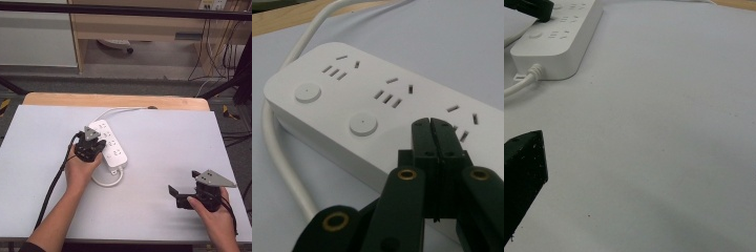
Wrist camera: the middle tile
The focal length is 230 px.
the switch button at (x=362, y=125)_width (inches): 0.6
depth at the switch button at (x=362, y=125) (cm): 11.8
